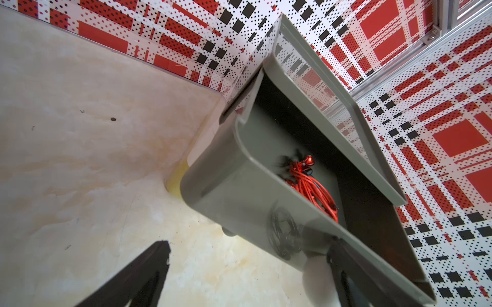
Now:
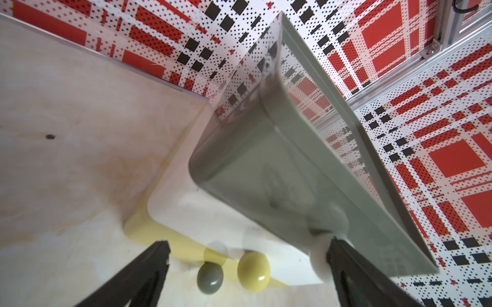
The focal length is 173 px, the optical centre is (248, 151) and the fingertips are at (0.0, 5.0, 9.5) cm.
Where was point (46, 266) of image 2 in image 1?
[120, 204]
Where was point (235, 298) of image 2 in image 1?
[252, 249]
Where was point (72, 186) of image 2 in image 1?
[130, 154]
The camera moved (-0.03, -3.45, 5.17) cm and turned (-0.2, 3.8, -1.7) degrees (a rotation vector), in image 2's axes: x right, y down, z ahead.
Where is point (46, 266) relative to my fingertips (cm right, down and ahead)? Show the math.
Match in image 1: (120, 204)
Lens distortion: small
Corrected for the turn = (120, 204) rotated by (0.2, -3.8, 1.7) degrees = (100, 202)
Shift in y = 202 - 266 = -64 px
Pixels from centre = 202 - 151 = 51 px
Depth = (focal length × move down - pixels from centre × move ahead) / shift = (173 × (-3.45) - 51 × 5.17) / (-64) = (-596.85 - 263.67) / (-64) = -860.52 / (-64) = 13.4 cm
Right of the camera ≈ -15.7 cm
Down from the camera ≈ 8.3 cm
From the fingertips = (right, down, depth) - fingertips = (-15.7, 8.3, 13.4) - (0.0, 5.0, 9.5) = (-15.7, 3.3, 3.9) cm
Would the fingertips close on that exact spot? no
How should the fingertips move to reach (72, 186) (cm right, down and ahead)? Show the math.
Match in image 1: (130, 154)
Lens distortion: small
Corrected for the turn = (130, 154) rotated by (0.2, -3.8, 1.7) degrees = (112, 150)
Shift in x = 112 - 72 = 40 px
Pixels from centre = 112 - 248 = -136 px
Depth = (focal length × move right - pixels from centre × move ahead) / shift = (173 × (-0.03) - (-136) × 5.17) / 40 = (-5.19 - (-703.12)) / 40 = 697.93 / 40 = 17.4 cm
Right of the camera ≈ -17.8 cm
Down from the camera ≈ 3.3 cm
From the fingertips = (right, down, depth) - fingertips = (-17.8, 3.3, 17.4) - (0.0, 5.0, 9.5) = (-17.8, -1.7, 7.9) cm
Would the fingertips close on that exact spot? no
